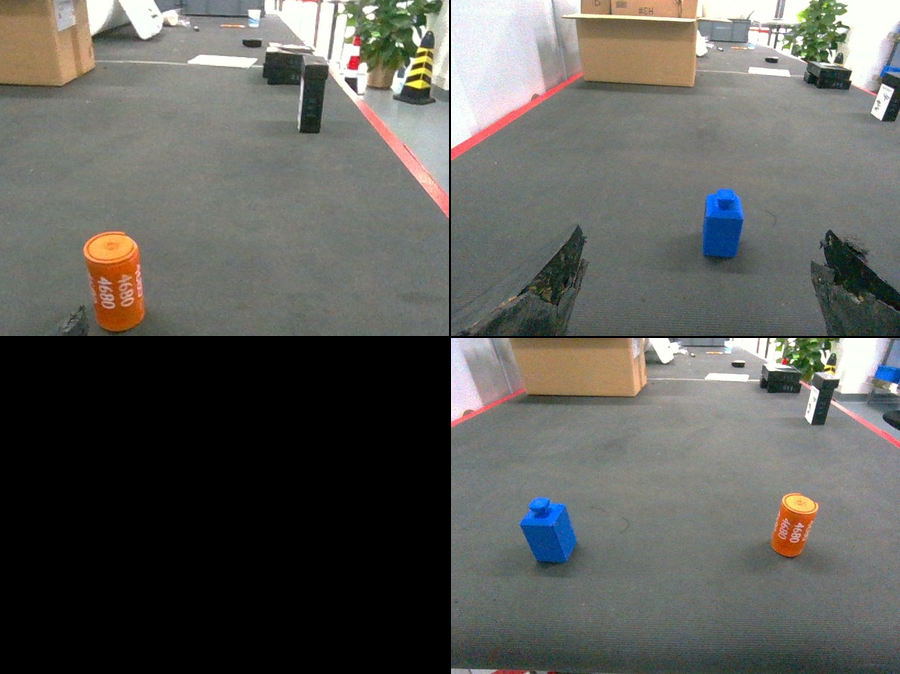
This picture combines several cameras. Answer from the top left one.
The estimate for the length of the orange cap at [115, 282] is nine centimetres.
Measured across, the orange cap at [115, 282] comes to four centimetres.
The camera is separated from the orange cap at [115, 282] by thirty-seven centimetres.
